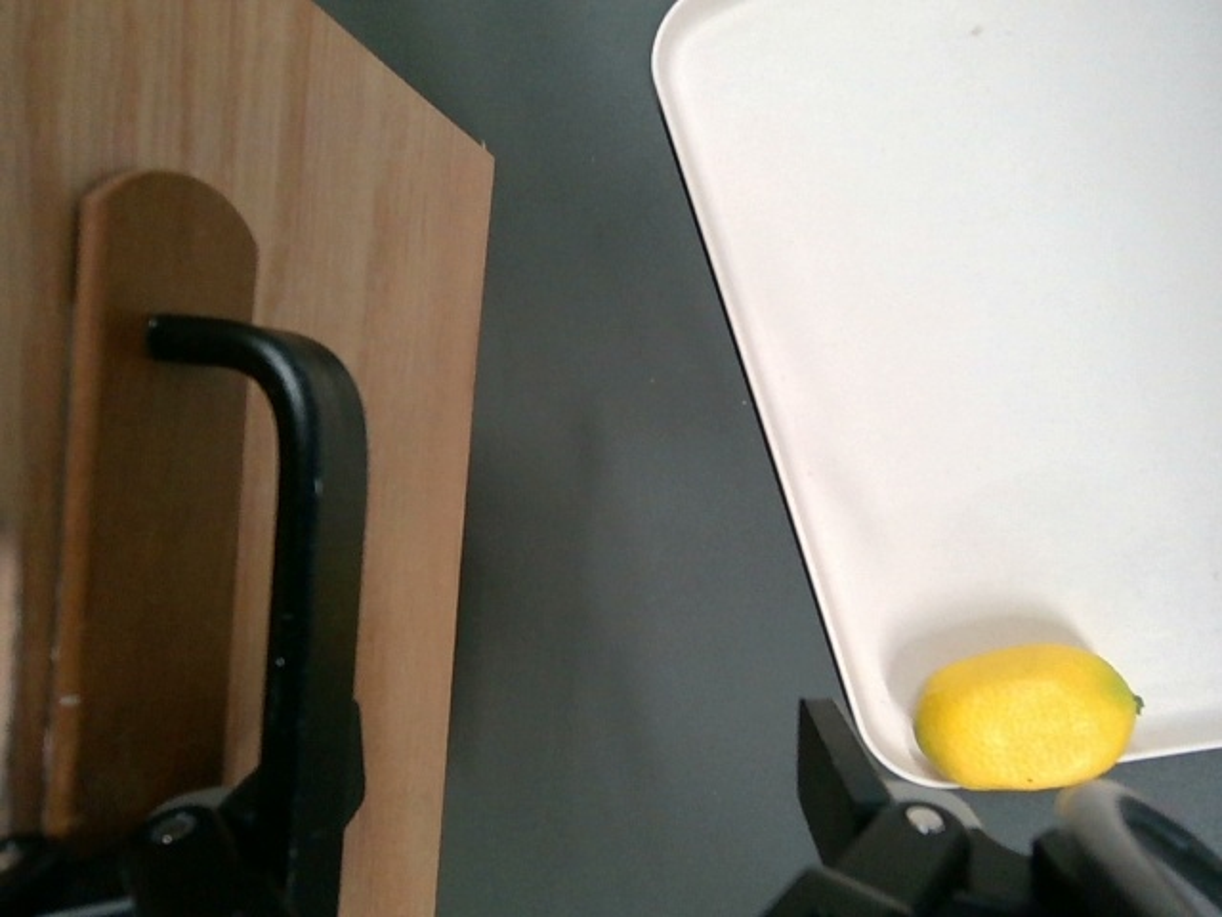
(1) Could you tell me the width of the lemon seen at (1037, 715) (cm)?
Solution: That'd be about 5.4 centimeters.
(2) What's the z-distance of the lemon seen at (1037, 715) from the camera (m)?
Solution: 0.277 meters from the camera.
